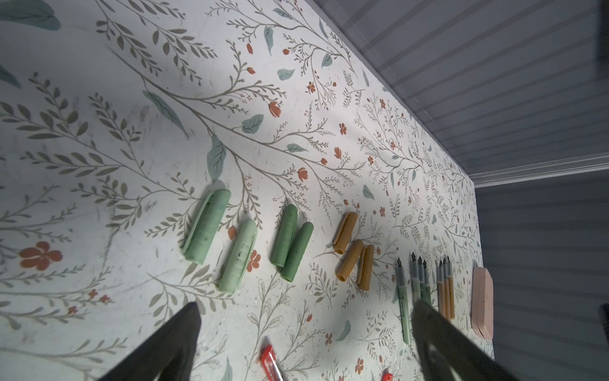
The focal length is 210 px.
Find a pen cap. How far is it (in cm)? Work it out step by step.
Pixel: (347, 224)
Edges: (337, 253), (352, 212)
Apparent size = √((352 - 337)² + (253 - 212)²) = 44 px
True size ≈ 5.5 cm
Depth = focal length · true size / apparent size = 210 · 5.5 / 44 = 26.2 cm
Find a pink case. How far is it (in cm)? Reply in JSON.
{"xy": [483, 281], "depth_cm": 57.8}
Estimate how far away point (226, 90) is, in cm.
20.1
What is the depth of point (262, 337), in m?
0.190
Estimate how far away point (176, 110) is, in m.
0.171
